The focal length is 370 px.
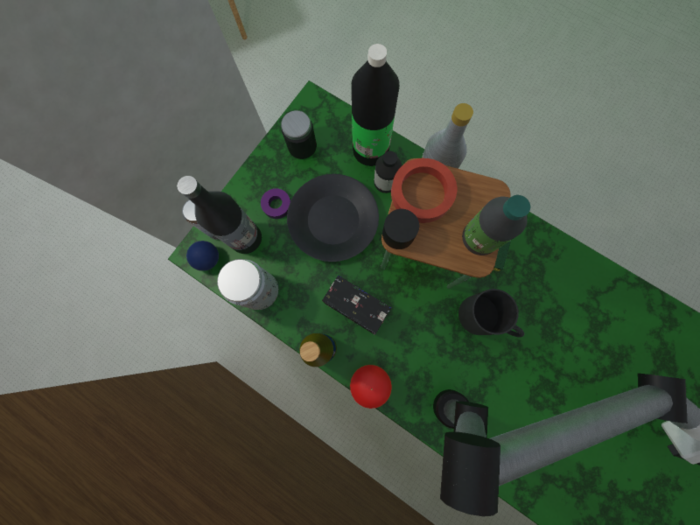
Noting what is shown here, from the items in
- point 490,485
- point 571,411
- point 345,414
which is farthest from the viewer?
point 345,414

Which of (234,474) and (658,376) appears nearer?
(658,376)

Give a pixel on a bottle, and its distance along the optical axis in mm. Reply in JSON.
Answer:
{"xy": [221, 216], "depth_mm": 652}

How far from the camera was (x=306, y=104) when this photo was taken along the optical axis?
92.8cm

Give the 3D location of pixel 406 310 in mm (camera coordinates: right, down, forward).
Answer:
(125, 105, 818)

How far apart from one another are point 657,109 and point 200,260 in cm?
231.5

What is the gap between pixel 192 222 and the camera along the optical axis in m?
0.732

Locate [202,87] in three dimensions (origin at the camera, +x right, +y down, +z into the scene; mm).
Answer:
(-426, -507, 1072)

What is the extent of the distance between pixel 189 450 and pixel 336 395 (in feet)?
2.733

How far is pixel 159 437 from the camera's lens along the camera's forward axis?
0.856m

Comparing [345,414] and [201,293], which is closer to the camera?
[345,414]

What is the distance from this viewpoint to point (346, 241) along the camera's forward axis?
84.9cm

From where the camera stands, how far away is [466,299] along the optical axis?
79.3cm

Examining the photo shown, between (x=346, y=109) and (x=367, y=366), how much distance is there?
61.6cm

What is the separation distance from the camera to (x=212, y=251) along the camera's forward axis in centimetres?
80.1

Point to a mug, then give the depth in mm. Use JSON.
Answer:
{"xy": [490, 313], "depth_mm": 809}

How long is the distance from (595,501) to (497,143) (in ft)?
5.204

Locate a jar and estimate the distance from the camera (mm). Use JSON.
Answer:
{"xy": [298, 135], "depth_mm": 799}

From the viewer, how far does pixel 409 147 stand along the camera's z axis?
898 mm

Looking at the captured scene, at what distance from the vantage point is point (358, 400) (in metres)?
0.723
